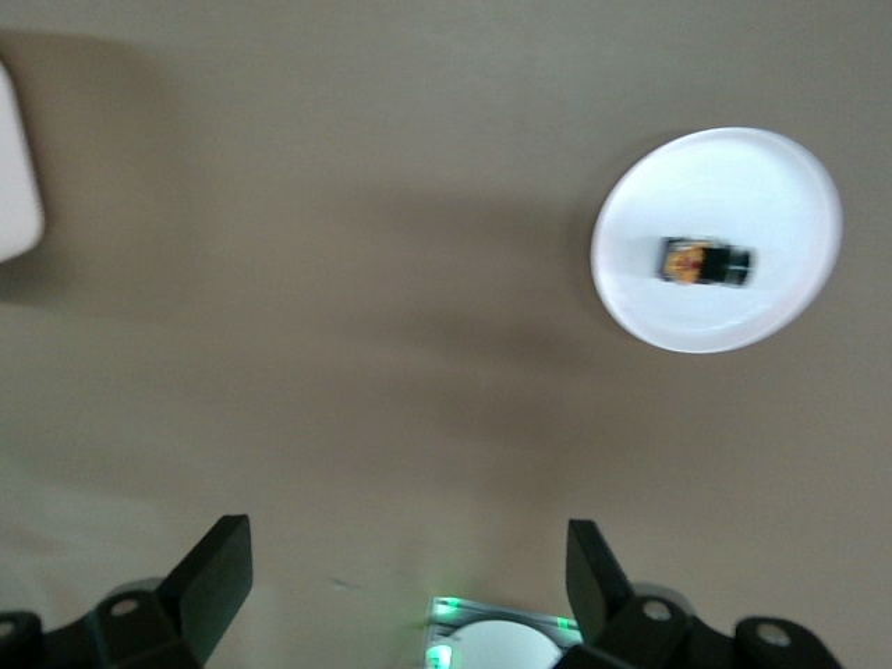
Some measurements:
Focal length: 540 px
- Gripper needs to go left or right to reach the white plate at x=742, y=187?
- The answer is right.
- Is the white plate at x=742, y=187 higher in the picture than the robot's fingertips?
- Yes.
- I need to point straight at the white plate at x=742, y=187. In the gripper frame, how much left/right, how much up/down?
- It's 24.8 cm to the right and 14.8 cm up.
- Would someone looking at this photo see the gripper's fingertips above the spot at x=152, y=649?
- Yes.
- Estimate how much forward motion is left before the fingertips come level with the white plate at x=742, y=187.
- It's 28.2 cm.
